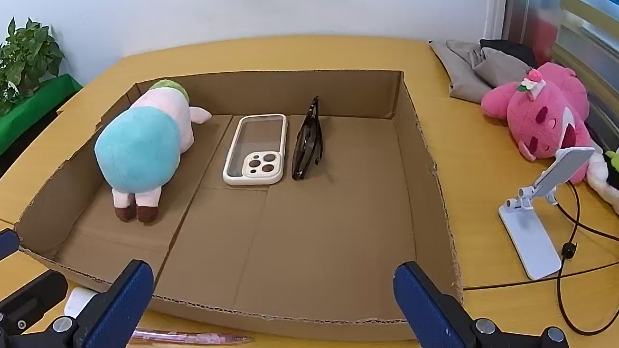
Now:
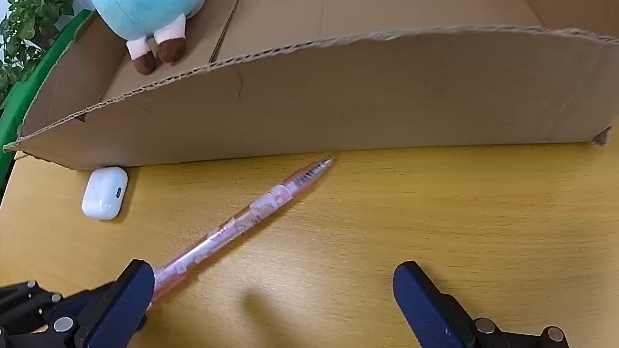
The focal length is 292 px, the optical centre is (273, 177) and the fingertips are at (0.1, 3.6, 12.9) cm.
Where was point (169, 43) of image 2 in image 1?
[146, 209]
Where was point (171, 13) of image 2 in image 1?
[152, 185]
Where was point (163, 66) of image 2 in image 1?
[136, 221]
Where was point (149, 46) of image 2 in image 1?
[129, 201]
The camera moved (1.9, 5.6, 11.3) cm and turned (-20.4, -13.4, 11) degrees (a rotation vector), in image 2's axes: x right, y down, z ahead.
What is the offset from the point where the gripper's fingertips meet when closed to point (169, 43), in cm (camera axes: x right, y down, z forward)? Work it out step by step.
Same point in image 1: (146, 209)
Lens distortion: too large to triangulate
Estimated depth ≈ 22.2 cm
Right of the camera ≈ -9.0 cm
Down from the camera ≈ -11.6 cm
From the fingertips = (right, down, depth) - fingertips = (-9.0, -11.6, 22.2) - (0.1, 3.6, 12.9) = (-9.1, -15.2, 9.3) cm
Between the fingers? no
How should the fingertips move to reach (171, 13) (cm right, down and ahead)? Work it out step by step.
Same point in image 1: (152, 185)
Lens distortion: too large to triangulate
Estimated depth ≈ 21.3 cm
Right of the camera ≈ -8.8 cm
Down from the camera ≈ -14.2 cm
From the fingertips = (right, down, depth) - fingertips = (-8.8, -14.2, 21.3) - (0.1, 3.6, 12.9) = (-8.9, -17.8, 8.4) cm
Between the fingers? no
